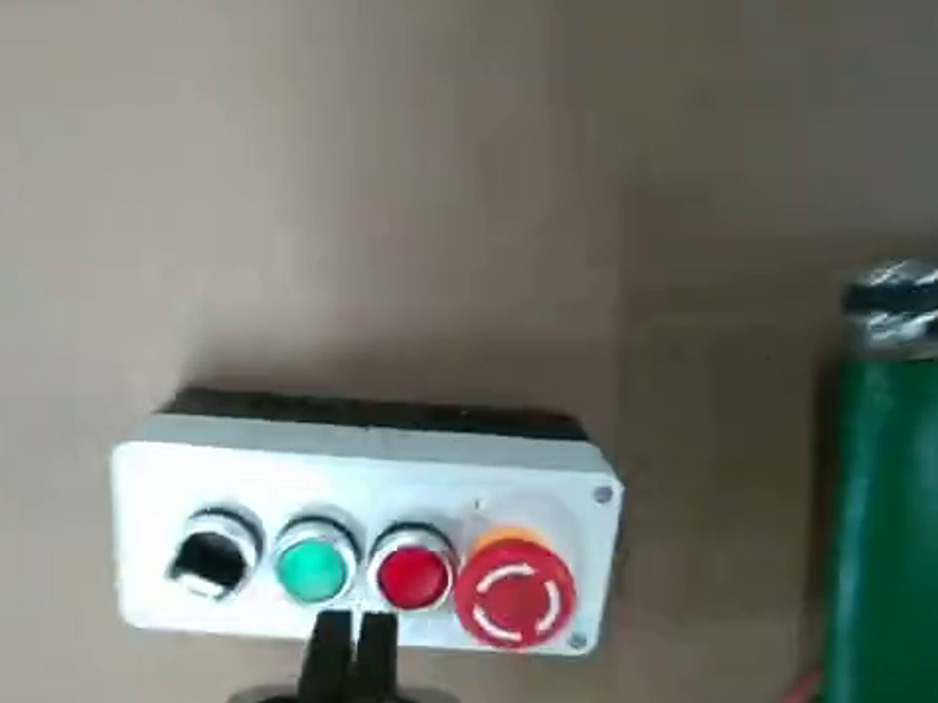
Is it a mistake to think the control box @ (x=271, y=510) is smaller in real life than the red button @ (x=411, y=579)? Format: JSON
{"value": "yes"}
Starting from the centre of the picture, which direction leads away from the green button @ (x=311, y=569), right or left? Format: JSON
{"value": "right"}
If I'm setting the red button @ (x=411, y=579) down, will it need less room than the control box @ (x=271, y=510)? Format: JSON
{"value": "yes"}
